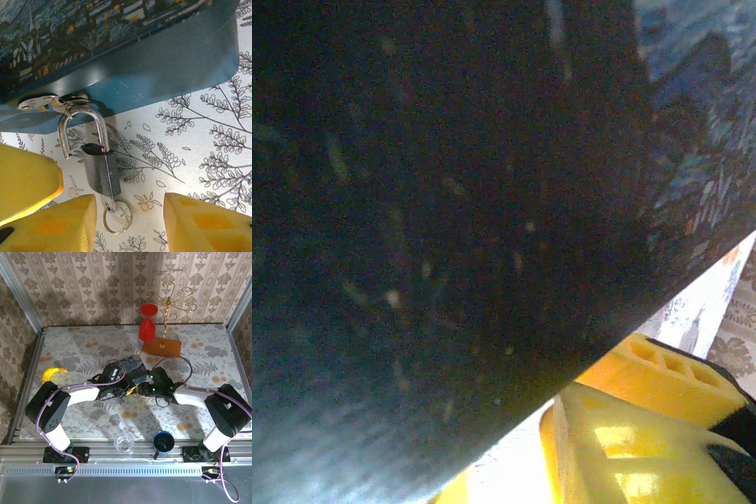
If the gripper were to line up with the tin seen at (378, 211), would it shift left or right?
left
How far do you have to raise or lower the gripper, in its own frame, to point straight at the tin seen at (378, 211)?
up: 59 mm
